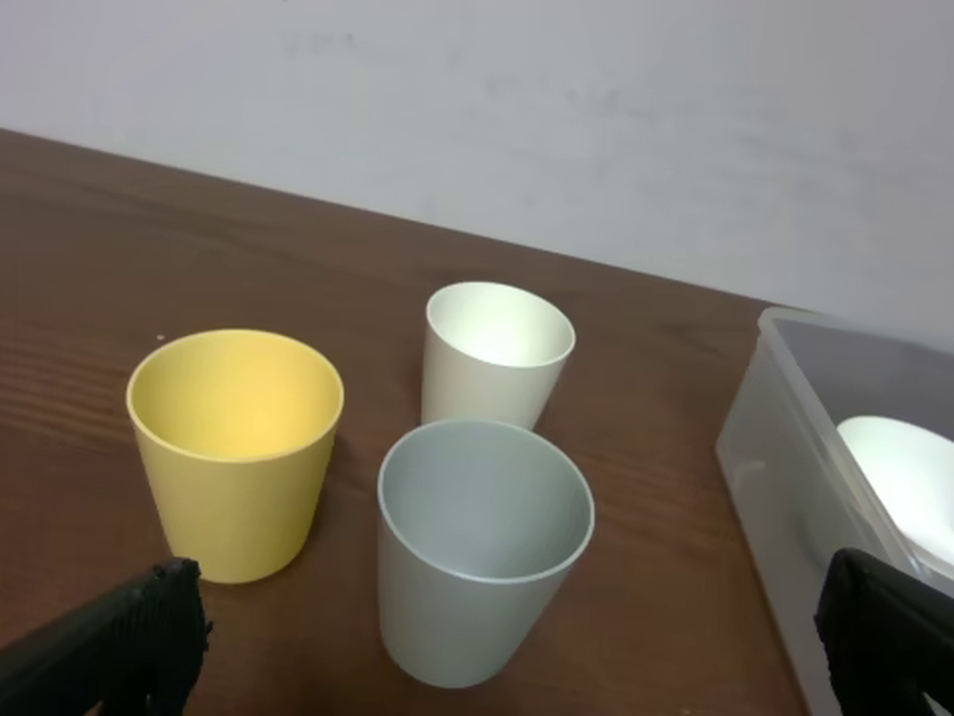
To line up with the container at x=837, y=370, the gripper must shift right.
